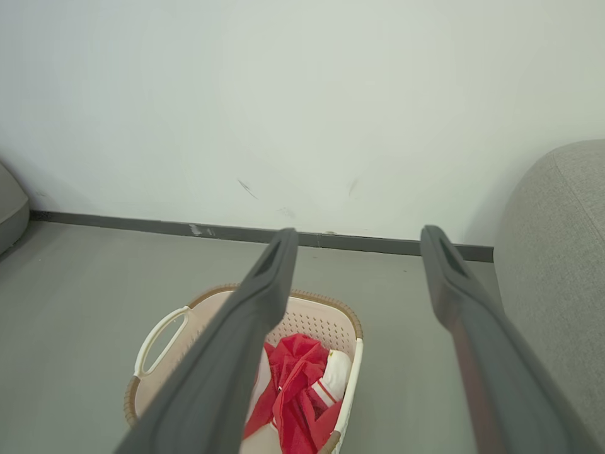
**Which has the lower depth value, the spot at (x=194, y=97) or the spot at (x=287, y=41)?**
Looks like the spot at (x=287, y=41).

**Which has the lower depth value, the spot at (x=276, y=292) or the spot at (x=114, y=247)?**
Looks like the spot at (x=276, y=292).

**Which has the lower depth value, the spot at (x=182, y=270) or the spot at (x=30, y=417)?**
Looks like the spot at (x=30, y=417).

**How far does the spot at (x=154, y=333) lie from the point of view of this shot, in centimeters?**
It's roughly 45.8 cm from the lens.

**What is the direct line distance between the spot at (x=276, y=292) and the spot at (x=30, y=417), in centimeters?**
Best guess: 76.3 cm.

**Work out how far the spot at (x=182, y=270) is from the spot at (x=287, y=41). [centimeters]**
It comes to 57.7 cm.

